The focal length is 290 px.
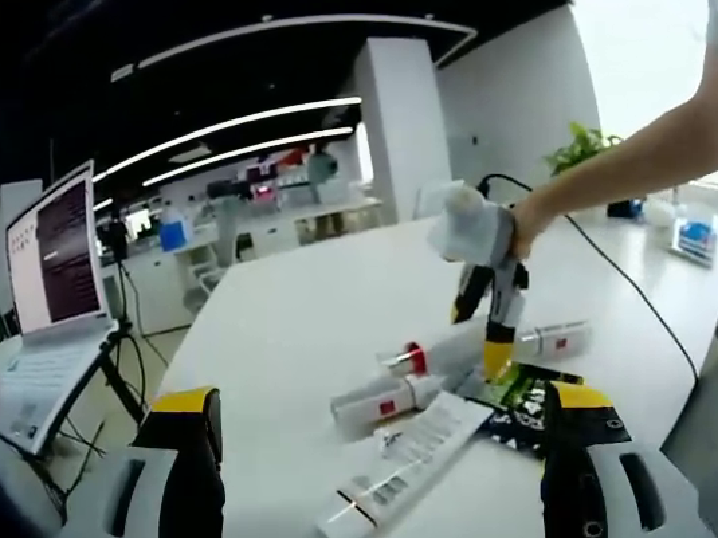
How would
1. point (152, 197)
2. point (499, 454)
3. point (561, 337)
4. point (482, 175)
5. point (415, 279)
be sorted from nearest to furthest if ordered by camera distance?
point (499, 454)
point (561, 337)
point (415, 279)
point (482, 175)
point (152, 197)

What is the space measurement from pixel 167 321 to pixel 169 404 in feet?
9.251

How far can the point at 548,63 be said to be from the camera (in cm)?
158.5

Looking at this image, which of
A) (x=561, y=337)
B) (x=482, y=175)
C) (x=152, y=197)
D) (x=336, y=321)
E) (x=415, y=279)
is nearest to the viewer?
(x=561, y=337)

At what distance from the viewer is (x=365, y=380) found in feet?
1.090

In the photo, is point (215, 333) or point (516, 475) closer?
point (516, 475)

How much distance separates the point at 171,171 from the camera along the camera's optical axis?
4562 millimetres

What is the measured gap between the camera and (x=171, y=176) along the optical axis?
4.596m

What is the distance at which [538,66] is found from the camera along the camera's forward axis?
1.690m

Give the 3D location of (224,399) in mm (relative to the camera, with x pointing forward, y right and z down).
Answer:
(328, -185, 176)

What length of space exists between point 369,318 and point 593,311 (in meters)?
0.380

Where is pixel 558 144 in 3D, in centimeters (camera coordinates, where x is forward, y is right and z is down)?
(186.5, 174.5, -110.7)

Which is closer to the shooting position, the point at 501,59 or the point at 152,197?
the point at 501,59

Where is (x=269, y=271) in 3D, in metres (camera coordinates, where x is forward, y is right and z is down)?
(0.887, -0.291, 0.009)

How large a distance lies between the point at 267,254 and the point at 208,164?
3.809 meters

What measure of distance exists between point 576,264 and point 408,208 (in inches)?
93.93

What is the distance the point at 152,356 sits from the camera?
1853 millimetres

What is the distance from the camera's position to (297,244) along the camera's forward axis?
93.87 inches

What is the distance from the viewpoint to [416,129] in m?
2.545

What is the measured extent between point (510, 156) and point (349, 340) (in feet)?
9.336

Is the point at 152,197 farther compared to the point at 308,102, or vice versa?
the point at 152,197

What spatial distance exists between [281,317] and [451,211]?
0.411 meters

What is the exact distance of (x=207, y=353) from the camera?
0.447m
